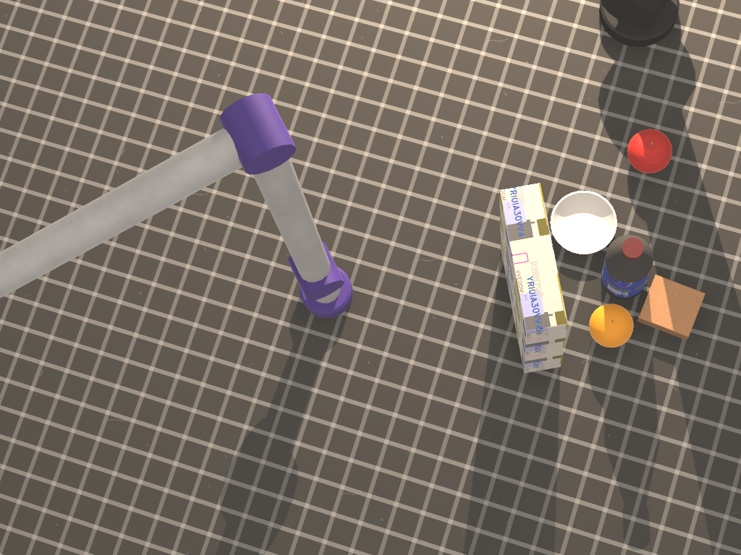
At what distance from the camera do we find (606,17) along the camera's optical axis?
2384 millimetres

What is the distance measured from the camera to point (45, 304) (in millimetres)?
2395

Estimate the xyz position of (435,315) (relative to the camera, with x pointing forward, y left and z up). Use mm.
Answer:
(2335, -99, -58)

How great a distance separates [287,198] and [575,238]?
68.5cm

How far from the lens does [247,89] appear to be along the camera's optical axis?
96.38 inches

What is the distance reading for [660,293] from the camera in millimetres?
2284

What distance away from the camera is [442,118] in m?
2.407

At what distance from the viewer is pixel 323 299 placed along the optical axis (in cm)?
229.4

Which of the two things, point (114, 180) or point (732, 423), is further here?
point (114, 180)

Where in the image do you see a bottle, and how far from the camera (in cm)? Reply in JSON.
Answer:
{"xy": [627, 267], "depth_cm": 217.1}

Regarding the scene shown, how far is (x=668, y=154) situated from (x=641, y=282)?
219 mm

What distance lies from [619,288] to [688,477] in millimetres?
296

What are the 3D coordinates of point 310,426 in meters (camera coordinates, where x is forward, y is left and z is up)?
(2.312, 0.091, -0.227)

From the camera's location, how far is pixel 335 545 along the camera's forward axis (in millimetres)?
2267

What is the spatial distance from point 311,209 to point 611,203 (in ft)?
1.531

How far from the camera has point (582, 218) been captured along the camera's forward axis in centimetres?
234.5

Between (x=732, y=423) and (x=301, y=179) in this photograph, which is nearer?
(x=732, y=423)
